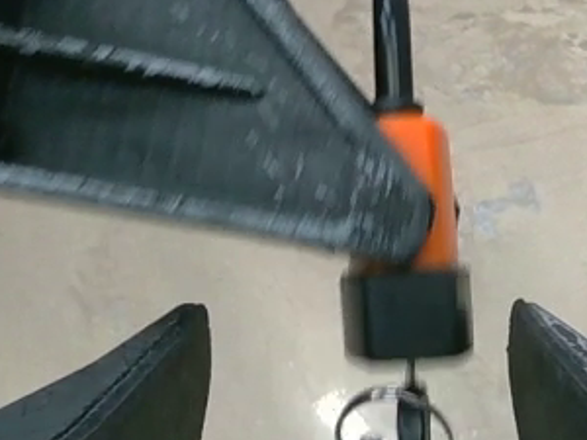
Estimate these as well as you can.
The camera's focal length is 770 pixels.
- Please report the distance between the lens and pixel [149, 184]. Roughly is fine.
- 5 inches from the camera.
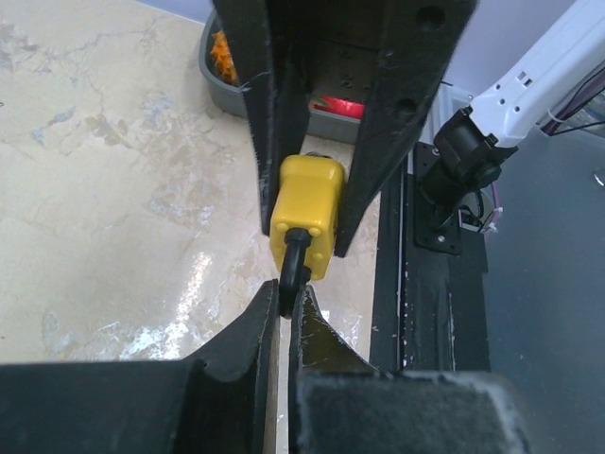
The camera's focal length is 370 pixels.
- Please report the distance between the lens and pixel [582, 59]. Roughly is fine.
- 14 inches from the camera.
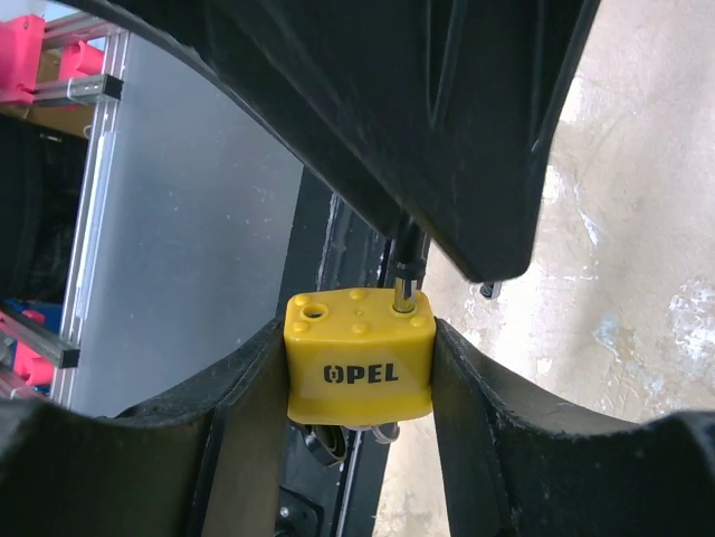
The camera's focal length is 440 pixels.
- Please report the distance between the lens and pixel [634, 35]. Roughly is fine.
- 12 inches from the camera.
